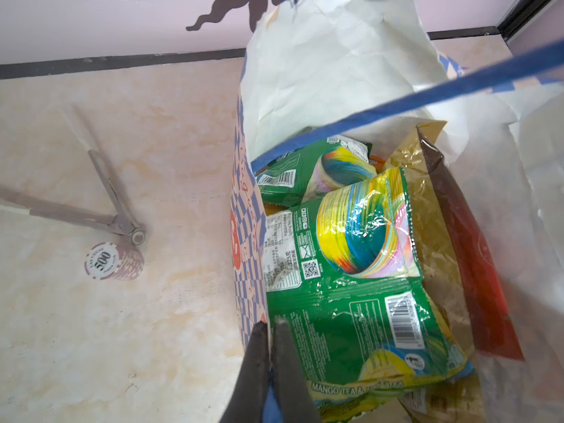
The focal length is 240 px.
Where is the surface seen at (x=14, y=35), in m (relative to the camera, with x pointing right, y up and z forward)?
(-0.433, 0.266, 0.344)

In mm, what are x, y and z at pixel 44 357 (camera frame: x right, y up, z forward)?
(-297, -171, 282)

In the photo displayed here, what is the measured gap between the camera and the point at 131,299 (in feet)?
1.025

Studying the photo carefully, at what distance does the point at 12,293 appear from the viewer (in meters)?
0.293

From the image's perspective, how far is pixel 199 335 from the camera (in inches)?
12.40

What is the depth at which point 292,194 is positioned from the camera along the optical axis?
0.726 ft

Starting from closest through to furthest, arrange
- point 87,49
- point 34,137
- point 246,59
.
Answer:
point 246,59, point 34,137, point 87,49

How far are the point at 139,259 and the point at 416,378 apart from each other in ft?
1.064

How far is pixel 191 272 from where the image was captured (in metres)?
0.333

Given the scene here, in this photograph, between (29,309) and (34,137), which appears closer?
(29,309)

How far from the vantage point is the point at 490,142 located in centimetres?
19.3

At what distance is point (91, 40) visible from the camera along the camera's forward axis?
0.384 meters

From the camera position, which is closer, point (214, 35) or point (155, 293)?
point (155, 293)

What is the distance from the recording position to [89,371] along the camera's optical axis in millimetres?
286

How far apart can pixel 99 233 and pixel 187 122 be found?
0.211m

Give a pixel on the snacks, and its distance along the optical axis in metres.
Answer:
(347, 311), 0.183 metres

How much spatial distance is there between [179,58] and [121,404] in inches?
20.34

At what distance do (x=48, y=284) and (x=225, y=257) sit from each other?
0.777 feet
